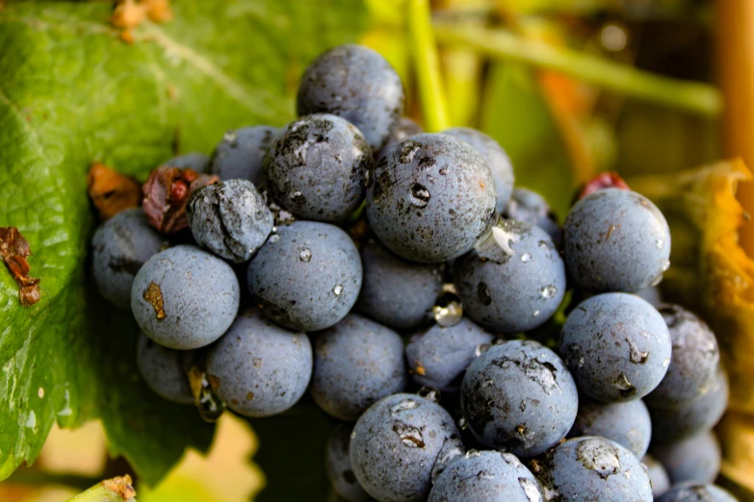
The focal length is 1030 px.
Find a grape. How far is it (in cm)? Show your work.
Location: (430, 198)
Edge pixels: (379, 239), (481, 157)
Size in the image = √((481 − 379)² + (239 − 157)²) = 131 px
Actual size ≈ 1.4 cm
Distance from the camera = focal length × actual size ÷ size in the image = 1030 × 1.4 ÷ 131 = 11.0 cm
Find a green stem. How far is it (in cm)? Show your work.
Location: (585, 68)
Edge pixels: (434, 25), (720, 106)
Size in the image = √((720 − 434)² + (106 − 25)²) = 297 px
Actual size ≈ 5.1 cm
Distance from the camera = focal length × actual size ÷ size in the image = 1030 × 5.1 ÷ 297 = 17.7 cm
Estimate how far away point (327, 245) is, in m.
0.11
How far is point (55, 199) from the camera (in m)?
0.12
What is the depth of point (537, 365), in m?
0.11
